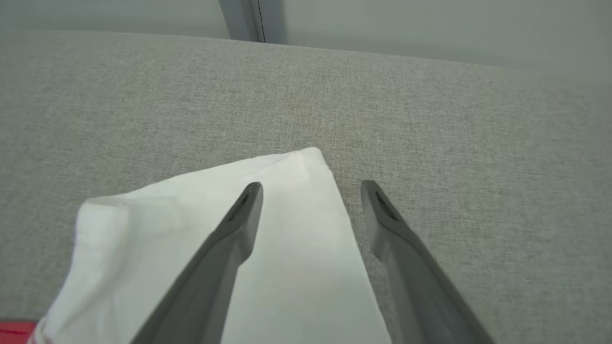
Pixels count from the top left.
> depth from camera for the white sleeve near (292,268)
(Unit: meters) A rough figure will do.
0.12 m
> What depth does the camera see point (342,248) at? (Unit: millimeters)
130 mm
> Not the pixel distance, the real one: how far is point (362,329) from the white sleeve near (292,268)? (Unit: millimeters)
43 mm
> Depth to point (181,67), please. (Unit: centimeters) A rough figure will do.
17 cm
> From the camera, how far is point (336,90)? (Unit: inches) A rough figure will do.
7 in
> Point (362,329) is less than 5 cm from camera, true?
no
